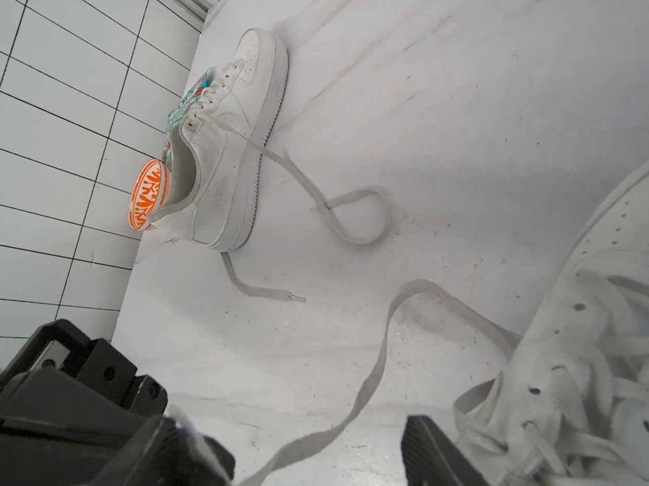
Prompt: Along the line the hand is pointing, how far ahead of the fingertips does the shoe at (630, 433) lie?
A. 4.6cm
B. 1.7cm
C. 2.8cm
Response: B

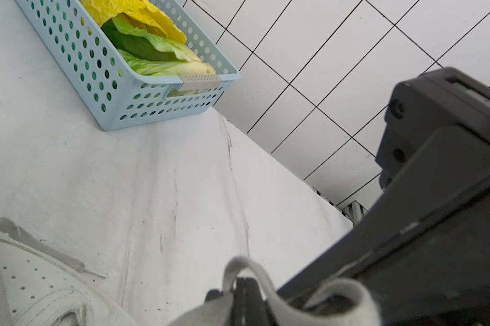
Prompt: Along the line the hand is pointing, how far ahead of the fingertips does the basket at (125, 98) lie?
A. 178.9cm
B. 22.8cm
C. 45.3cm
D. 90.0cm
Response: B

